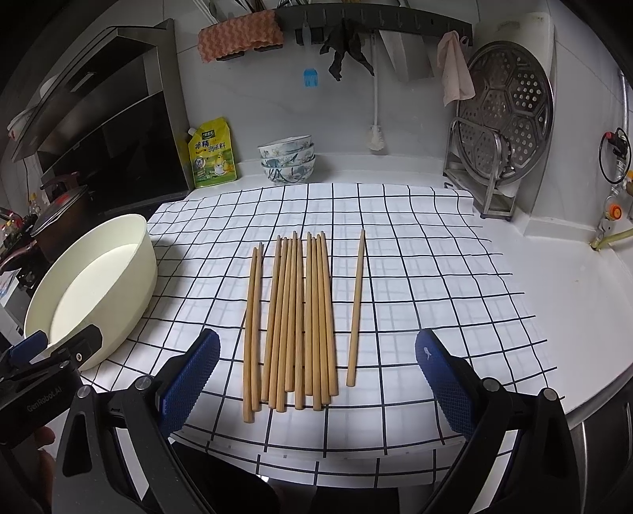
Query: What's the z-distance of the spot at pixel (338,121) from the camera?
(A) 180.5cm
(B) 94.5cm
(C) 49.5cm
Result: (C) 49.5cm
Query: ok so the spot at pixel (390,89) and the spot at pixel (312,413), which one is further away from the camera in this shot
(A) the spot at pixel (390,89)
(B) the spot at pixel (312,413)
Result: (A) the spot at pixel (390,89)
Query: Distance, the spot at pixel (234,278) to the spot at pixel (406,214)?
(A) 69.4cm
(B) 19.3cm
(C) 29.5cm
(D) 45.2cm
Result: (C) 29.5cm
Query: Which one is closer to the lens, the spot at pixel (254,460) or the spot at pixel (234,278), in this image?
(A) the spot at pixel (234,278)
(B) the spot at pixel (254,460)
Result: (B) the spot at pixel (254,460)
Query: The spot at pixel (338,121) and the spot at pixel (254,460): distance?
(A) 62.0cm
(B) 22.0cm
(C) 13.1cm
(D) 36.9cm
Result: (A) 62.0cm
